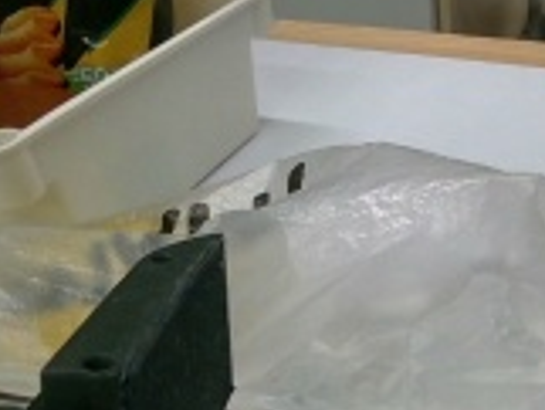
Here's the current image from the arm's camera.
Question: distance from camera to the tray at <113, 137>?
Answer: It's about 0.331 metres away.

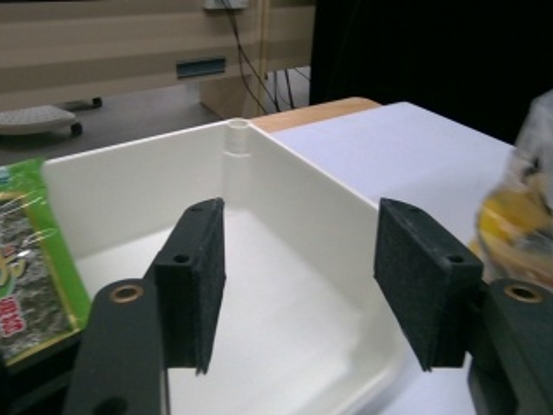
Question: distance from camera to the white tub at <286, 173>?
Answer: It's about 0.280 metres away.

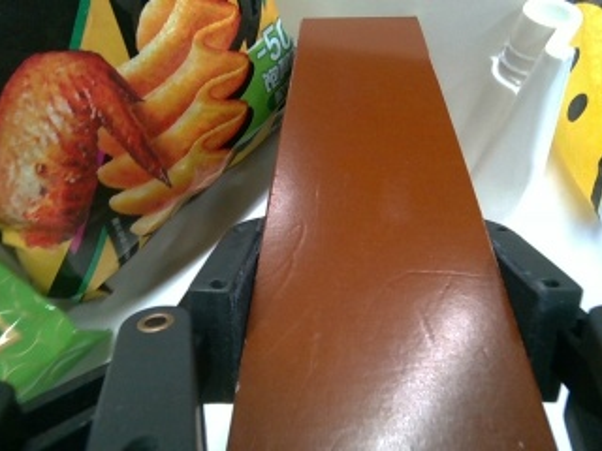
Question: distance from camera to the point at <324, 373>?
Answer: It's about 0.061 metres away.

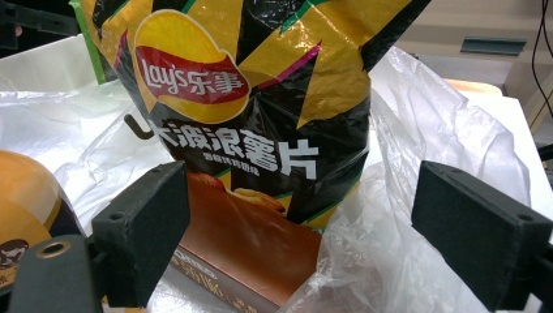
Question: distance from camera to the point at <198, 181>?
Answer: It's about 0.212 metres away.

